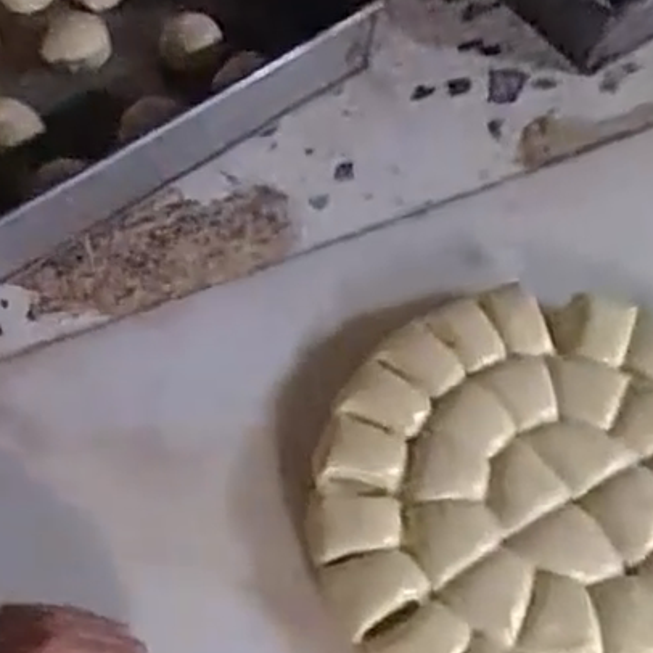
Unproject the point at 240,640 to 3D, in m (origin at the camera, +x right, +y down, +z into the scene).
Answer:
(-0.045, 0.163, 0.559)

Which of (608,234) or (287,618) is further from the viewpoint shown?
(608,234)

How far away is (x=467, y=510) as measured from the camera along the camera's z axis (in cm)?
59.1

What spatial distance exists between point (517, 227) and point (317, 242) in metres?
0.134

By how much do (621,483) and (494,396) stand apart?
3.16 inches

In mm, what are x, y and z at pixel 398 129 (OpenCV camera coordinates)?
(50, -141, 772)

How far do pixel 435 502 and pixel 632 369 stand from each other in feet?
0.489

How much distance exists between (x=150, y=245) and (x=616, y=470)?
0.314 metres

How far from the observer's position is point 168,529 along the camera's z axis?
59.2 cm

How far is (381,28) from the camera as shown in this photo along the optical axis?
2.645ft

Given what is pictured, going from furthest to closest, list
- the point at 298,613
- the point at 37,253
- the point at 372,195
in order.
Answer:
the point at 372,195 > the point at 37,253 > the point at 298,613

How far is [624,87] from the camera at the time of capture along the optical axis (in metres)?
0.811

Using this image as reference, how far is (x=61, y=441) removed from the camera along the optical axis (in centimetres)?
62.0

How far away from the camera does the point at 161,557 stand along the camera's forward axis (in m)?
0.585

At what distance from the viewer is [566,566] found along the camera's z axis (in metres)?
0.579

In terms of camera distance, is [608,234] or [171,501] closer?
[171,501]

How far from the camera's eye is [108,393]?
63.7cm

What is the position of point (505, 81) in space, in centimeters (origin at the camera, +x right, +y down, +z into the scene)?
(13.0, -18.1, 80.5)

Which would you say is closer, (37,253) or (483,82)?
(37,253)

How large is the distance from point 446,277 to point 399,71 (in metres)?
0.183

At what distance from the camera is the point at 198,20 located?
774mm

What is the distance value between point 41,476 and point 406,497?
0.203 meters

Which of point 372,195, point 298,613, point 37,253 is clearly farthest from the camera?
point 372,195
